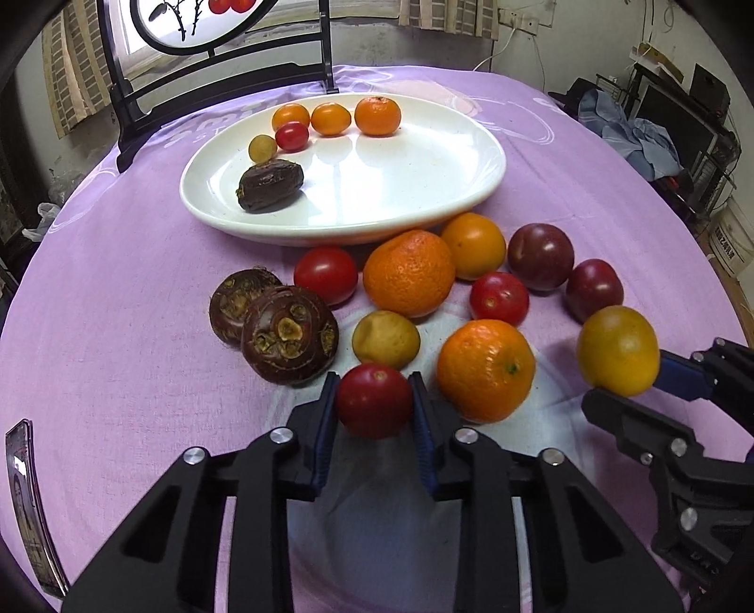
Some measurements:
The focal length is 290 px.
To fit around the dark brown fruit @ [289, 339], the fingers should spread 4.1 centimetres.
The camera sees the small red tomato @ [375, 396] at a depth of 9.9 centimetres.
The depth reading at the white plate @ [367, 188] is 19.5 centimetres.
